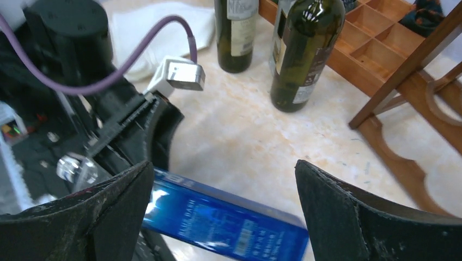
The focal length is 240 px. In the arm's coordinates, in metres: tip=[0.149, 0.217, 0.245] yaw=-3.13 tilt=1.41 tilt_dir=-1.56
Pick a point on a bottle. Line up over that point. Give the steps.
Bottle: pixel (315, 20)
Where the gripper would land: (225, 210)
Gap right in the image ≈ 0.108 m
Gap up in the image ≈ 0.207 m
Image right, in the arm's axes = (cos(yaw), sin(yaw)) = (cos(-3.13), sin(-3.13)) = (-1.000, -0.012)
Image up, in the arm's axes = (-sin(yaw), cos(yaw)) = (0.012, -1.000)
Move = gap right · image right + gap up · image up = 0.108 · (-1.000, -0.012) + 0.207 · (0.012, -1.000) = (-0.106, -0.208) m
New position = tip + move = (0.149, 0.217) + (-0.106, -0.208) = (0.043, 0.009) m
Distance to move = √((-0.106)² + (-0.208)²) = 0.233 m
Lined up already (within 0.02 m)? 0.233 ≥ 0.02, so no
